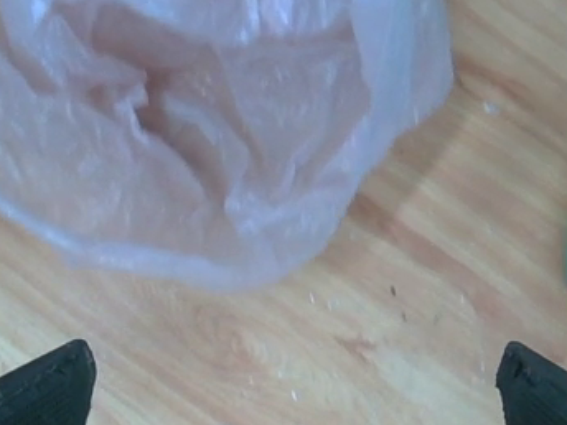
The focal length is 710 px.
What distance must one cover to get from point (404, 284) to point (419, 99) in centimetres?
10.3

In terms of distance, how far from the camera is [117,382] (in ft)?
1.279

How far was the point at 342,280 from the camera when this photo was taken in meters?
0.387

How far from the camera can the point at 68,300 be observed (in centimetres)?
39.3

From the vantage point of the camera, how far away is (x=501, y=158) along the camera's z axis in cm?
38.5

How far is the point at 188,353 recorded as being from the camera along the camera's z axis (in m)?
0.389

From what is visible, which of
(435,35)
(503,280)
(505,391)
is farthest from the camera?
(503,280)

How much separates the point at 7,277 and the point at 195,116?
14.1 cm

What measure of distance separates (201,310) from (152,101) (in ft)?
0.374

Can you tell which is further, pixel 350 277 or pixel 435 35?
pixel 350 277

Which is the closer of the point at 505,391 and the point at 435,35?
the point at 505,391

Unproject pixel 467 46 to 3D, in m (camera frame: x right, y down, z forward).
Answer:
(0.101, -0.090, 0.388)

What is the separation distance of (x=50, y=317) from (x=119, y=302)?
3.9cm

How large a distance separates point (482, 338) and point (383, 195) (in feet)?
0.316

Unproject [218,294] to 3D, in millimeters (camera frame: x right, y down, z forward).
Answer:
(-35, 45, 388)

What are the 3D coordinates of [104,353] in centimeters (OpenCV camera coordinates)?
(-9.8, 7.8, 39.1)

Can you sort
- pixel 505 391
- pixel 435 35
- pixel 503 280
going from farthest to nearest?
1. pixel 503 280
2. pixel 435 35
3. pixel 505 391

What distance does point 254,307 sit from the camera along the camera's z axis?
1.272ft

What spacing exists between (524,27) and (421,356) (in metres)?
0.189

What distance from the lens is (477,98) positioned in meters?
0.387

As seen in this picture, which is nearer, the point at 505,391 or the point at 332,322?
the point at 505,391

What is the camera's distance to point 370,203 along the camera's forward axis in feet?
1.271

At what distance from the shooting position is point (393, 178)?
15.25 inches
